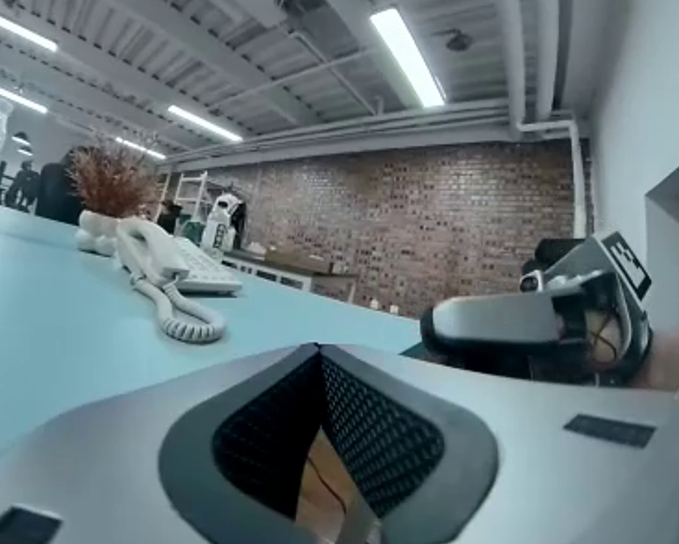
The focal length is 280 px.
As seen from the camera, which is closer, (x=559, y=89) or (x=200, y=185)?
(x=559, y=89)

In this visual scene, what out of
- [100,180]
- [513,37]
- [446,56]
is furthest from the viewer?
[446,56]

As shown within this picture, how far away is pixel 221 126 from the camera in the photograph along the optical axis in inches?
152.76

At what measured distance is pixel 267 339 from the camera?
294 mm

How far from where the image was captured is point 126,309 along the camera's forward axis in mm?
255

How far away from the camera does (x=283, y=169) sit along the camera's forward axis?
452.0 centimetres

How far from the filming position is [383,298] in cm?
341.2

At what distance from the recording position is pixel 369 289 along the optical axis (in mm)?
3516

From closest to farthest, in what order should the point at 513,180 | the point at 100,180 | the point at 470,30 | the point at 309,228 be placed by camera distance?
the point at 100,180 → the point at 470,30 → the point at 513,180 → the point at 309,228

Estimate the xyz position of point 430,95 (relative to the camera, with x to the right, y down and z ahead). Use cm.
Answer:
(87.4, -160.2, 218.7)

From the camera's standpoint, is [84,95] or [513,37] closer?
[513,37]

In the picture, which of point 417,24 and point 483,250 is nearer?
point 417,24

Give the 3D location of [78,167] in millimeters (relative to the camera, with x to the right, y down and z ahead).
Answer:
(-557, -192, 427)

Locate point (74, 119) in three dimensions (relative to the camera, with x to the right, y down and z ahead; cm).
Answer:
(-467.7, -240.3, 321.0)

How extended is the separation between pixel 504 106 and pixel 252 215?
4.22 meters

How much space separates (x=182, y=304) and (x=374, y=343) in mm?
237

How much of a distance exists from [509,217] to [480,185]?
19.35 inches

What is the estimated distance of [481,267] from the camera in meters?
2.88

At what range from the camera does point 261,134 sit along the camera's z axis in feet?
14.91

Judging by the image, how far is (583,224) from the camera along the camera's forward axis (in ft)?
7.08

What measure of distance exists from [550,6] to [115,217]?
239.0 cm

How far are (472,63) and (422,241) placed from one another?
2.08 meters

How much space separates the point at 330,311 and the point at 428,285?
283.0 centimetres
